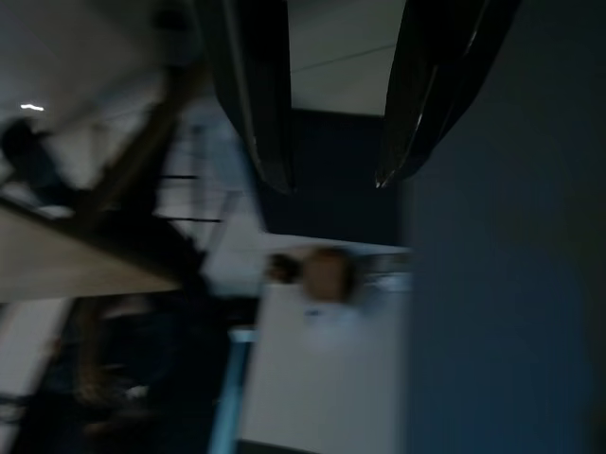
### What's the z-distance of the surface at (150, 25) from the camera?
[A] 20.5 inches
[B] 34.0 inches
[B] 34.0 inches

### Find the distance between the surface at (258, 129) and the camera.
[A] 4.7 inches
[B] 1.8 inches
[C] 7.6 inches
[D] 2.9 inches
[D] 2.9 inches

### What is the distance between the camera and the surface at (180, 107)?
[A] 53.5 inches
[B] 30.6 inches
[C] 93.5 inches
[B] 30.6 inches

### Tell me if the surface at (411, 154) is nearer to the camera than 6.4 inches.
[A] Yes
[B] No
[A] Yes

